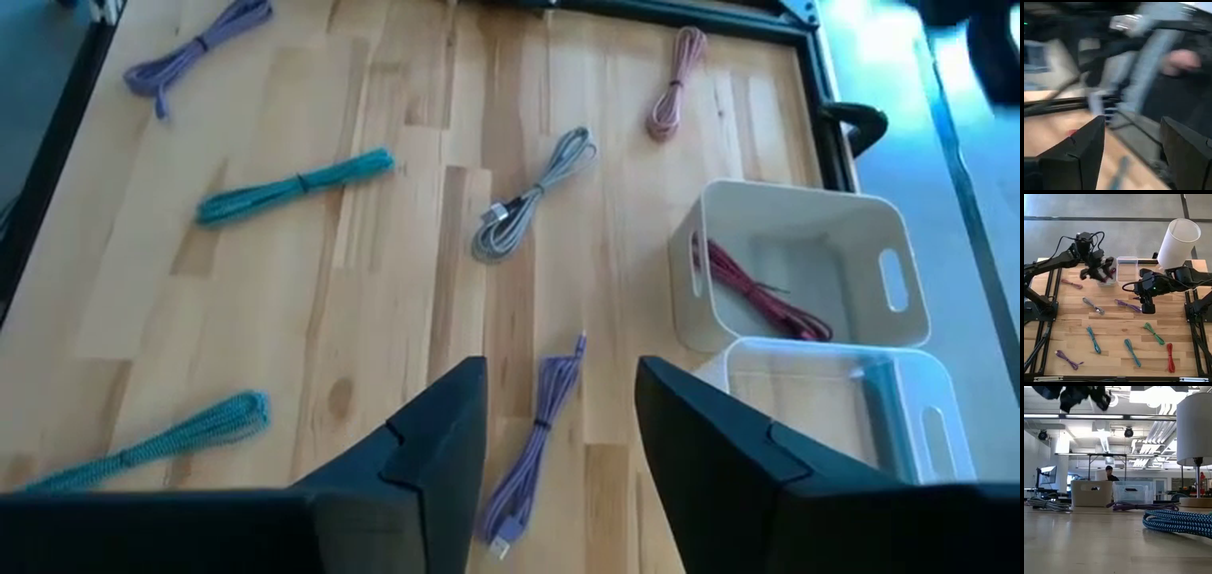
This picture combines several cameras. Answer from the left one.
Q1. How far does the arm still need to advance before the fingertips are even with the white bin at x=792, y=205?
A1. 37.2cm

Q2. Say whether the arm needs to shift left or right to align with the white bin at x=792, y=205.
A2. right

